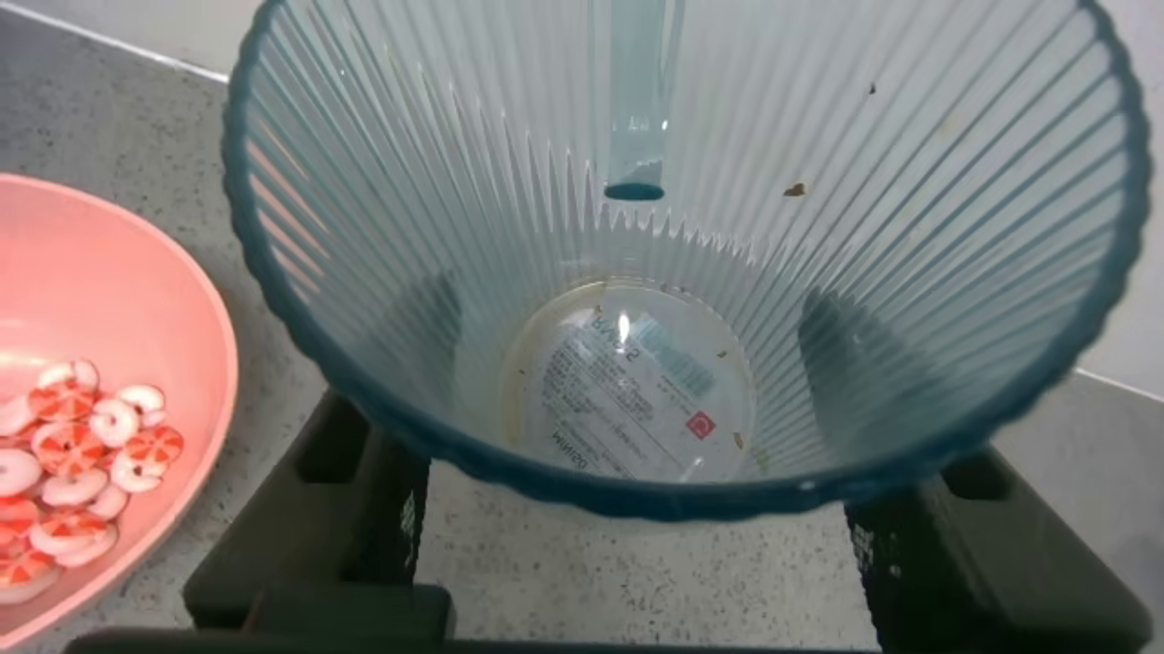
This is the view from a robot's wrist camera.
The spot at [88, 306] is 3.2 cm above the countertop.
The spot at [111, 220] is 7.0 cm above the countertop.
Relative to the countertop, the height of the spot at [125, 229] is 6.9 cm.
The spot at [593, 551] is 0.0 cm above the countertop.
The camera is 25.9 cm above the countertop.
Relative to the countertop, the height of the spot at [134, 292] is 4.5 cm.
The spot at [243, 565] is 18.0 cm above the countertop.
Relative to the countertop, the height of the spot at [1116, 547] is 0.0 cm.
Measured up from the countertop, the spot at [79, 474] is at 1.6 cm.
